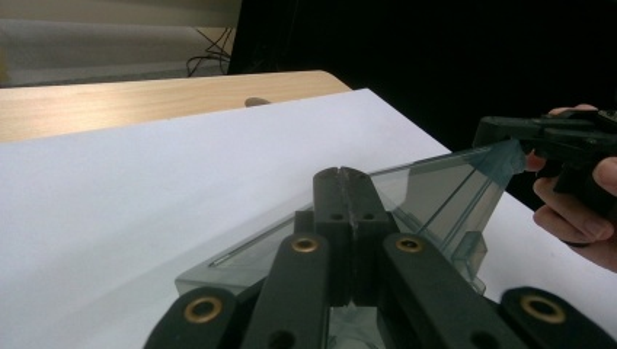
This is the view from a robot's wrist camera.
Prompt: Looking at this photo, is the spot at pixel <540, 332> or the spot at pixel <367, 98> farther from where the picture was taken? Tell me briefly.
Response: The more distant is the spot at pixel <367, 98>.

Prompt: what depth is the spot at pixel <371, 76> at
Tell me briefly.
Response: Approximately 108.6 cm.

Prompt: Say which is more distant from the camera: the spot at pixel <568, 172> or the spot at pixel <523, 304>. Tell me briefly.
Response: The farther one is the spot at pixel <568, 172>.

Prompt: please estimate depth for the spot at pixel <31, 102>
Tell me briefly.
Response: It's about 29.5 cm away.

